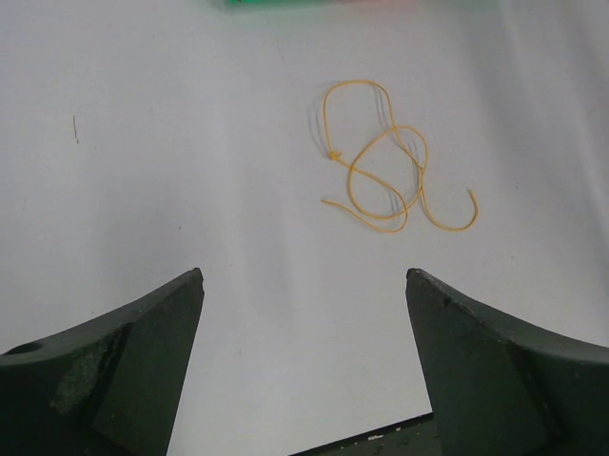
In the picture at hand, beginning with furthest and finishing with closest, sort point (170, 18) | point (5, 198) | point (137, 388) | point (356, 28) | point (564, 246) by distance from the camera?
point (564, 246) → point (356, 28) → point (170, 18) → point (5, 198) → point (137, 388)

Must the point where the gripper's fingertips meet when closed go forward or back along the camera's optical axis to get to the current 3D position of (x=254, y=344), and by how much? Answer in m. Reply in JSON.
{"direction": "forward", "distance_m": 0.186}

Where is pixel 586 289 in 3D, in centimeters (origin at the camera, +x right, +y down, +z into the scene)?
(33.0, 6.9, 43.6)

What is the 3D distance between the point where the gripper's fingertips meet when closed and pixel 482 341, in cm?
7.8

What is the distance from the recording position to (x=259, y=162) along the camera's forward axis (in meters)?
0.359

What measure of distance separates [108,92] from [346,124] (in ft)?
0.750

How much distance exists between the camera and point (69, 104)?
324mm

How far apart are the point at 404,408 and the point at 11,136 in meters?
0.431

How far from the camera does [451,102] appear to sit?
1.394ft

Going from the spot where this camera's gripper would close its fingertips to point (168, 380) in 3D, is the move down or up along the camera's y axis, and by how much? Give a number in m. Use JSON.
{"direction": "down", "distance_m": 0.027}

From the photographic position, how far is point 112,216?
0.320 m

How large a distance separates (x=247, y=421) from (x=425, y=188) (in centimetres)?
28.9

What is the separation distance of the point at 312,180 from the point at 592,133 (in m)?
0.382

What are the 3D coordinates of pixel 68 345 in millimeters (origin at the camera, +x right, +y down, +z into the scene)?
(-48, 23, 74)

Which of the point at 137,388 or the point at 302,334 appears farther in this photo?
the point at 302,334

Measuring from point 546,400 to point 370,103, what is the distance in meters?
0.376

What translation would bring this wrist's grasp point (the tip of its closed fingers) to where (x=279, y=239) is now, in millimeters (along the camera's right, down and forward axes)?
(-25, -9, 205)

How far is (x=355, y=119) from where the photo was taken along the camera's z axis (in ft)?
1.284

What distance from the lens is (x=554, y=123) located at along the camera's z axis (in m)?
0.458

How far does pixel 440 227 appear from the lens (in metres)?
0.398

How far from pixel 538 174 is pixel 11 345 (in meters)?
0.553

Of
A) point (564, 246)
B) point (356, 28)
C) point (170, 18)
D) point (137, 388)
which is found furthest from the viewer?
point (564, 246)

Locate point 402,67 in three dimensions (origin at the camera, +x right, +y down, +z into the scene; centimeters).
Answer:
(10.6, -18.3, 41.5)

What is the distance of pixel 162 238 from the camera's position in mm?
328

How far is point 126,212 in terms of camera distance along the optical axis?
0.323 meters

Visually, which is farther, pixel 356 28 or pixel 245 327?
pixel 356 28
